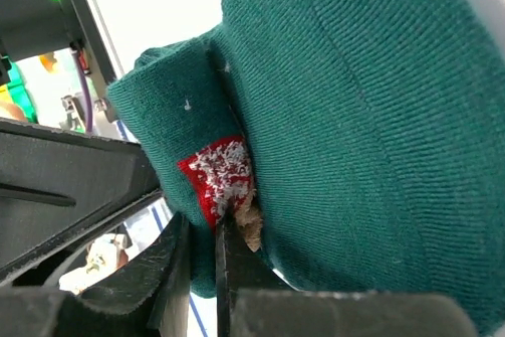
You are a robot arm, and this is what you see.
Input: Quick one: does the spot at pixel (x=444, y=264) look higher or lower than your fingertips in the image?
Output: lower
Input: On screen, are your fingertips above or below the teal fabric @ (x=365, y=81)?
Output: below
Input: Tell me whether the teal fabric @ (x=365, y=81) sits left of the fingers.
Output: no
